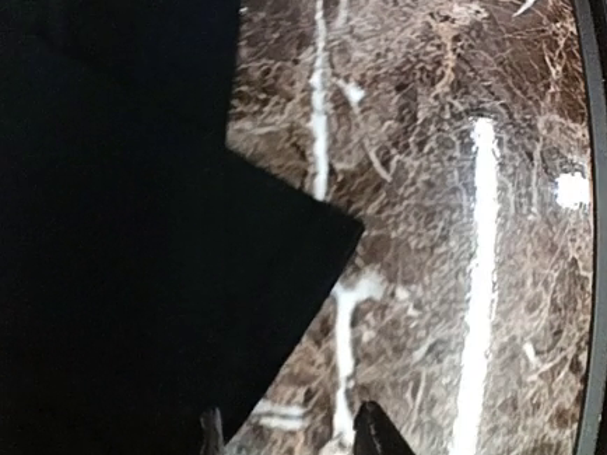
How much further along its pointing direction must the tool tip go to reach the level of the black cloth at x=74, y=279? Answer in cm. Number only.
7.6
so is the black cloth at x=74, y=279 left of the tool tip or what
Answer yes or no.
Yes
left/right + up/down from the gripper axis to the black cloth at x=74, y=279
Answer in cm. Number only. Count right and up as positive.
(-8.2, -2.1)
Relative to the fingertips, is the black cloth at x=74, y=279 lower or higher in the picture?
Higher
